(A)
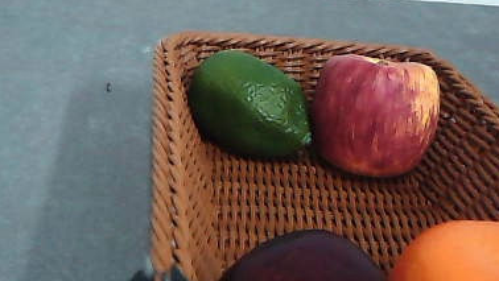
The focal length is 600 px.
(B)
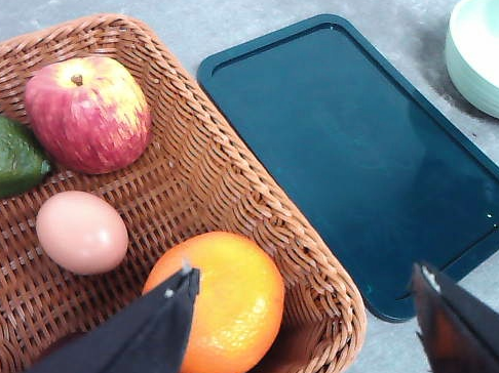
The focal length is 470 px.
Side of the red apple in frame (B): left.
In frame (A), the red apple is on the right.
